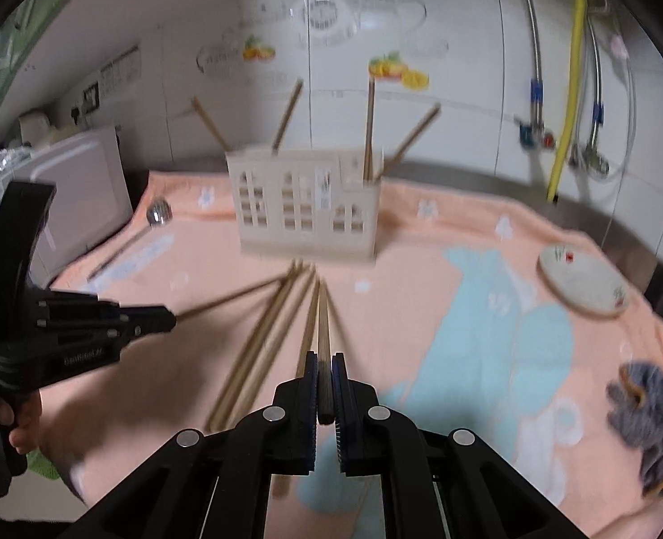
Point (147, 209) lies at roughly 19.7 in from the camera.
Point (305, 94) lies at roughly 16.1 in from the camera.
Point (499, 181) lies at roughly 15.6 in from the camera.
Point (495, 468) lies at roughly 1.8 in from the camera.
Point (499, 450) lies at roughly 5.7 in from the camera.
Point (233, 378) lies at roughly 8.1 in from the camera.
